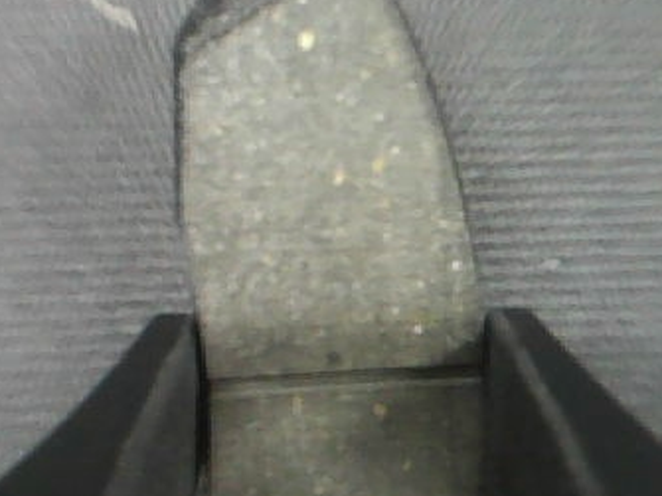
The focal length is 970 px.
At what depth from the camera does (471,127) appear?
0.144 meters

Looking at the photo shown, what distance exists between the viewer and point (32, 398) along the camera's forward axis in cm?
14.7

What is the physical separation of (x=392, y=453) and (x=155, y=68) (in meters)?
0.065

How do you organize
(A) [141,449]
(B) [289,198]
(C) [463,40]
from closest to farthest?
(A) [141,449] < (B) [289,198] < (C) [463,40]

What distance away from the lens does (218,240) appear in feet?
0.374

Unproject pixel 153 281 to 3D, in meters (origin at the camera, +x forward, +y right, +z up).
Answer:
(0.145, -0.026, -0.005)

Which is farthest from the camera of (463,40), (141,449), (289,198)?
(463,40)

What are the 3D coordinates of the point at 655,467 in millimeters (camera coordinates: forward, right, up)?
(86, 28, -19)

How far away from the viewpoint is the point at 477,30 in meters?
0.143

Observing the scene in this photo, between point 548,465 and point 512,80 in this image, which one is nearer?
point 548,465

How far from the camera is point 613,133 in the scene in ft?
0.472

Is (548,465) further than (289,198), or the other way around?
(289,198)

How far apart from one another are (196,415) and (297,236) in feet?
0.076

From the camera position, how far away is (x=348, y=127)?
0.113 m

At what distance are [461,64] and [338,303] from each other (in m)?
0.047

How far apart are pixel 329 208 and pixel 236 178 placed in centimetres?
1.1

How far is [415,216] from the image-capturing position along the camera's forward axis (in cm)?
11.5

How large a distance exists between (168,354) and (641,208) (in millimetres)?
75

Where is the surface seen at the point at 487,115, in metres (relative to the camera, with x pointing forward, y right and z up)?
(0.144, 0.023, 0.020)

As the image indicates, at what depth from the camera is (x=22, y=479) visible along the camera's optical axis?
86 mm

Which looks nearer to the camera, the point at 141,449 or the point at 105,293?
the point at 141,449

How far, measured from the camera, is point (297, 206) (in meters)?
0.114
